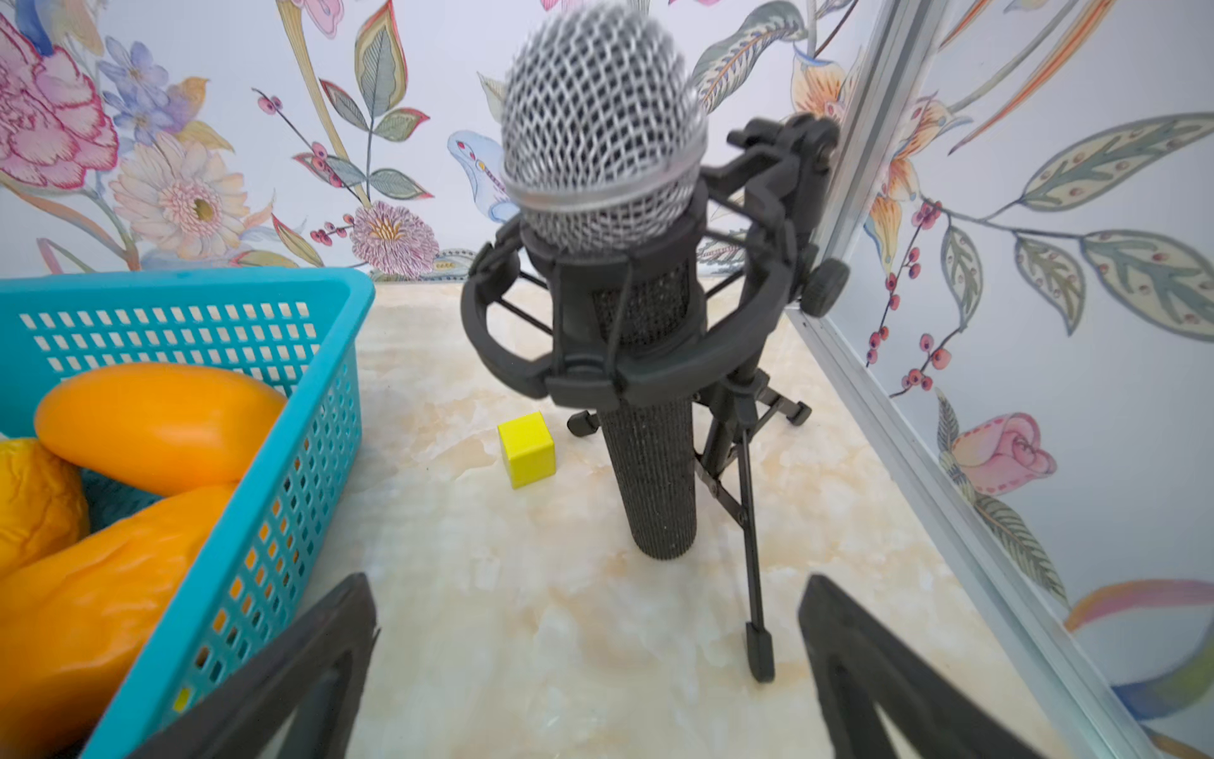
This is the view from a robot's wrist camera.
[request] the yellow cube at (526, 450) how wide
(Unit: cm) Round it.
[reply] 3 centimeters wide.
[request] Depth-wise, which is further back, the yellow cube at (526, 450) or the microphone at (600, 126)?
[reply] The yellow cube, I'd say.
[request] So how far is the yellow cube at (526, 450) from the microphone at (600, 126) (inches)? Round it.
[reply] My estimate is 8 inches.
